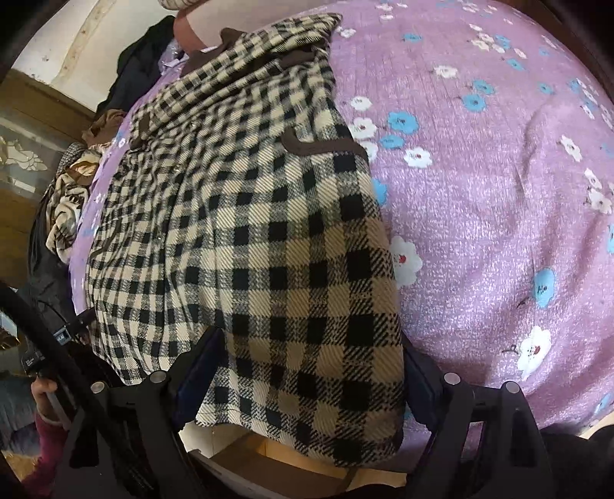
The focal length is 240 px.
Please report the distance between the lens and the surface at [367, 297]. I need it in mm.
97
Is the surface at [311, 97] nearer than 300 mm to the camera or not? Return a boolean.
true
The surface at [383, 294] and the surface at [226, 123]: which of them is farther from the lens?
surface at [226, 123]
Has the surface at [156, 308] got more than 90 mm of space between it and the camera? Return a boolean.
true
Report the depth value at the surface at [235, 163]. I need it in mm.
182
I'd like to know the distance between the surface at [226, 123] and the surface at [403, 342]. I need it in mm.
262
